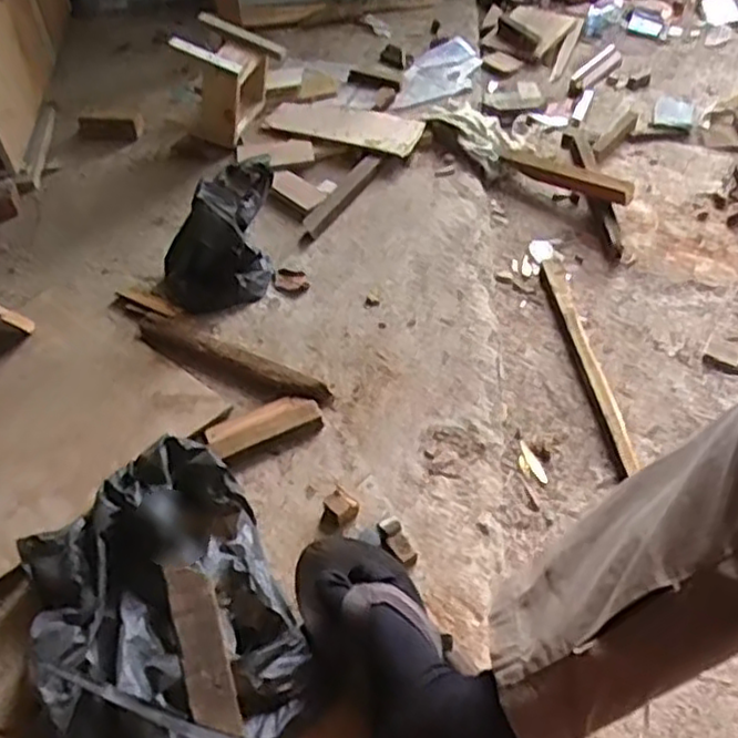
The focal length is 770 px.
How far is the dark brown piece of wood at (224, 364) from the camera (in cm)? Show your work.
Edges: (139, 323), (327, 403)
True size: about 26.8 cm
Size in pixels = sqrt((327 - 139)^2 + (403 - 323)^2) = 204 px
Distance = focal length * true size / size in pixels = 770 * 26.8 / 204 = 101.2 cm
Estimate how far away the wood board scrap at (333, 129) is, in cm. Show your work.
Edges: (273, 110), (418, 142)
True size: about 26.4 cm
Size in pixels = sqrt((418 - 273)^2 + (142 - 110)^2) = 148 px
Distance = focal length * true size / size in pixels = 770 * 26.4 / 148 = 137.4 cm
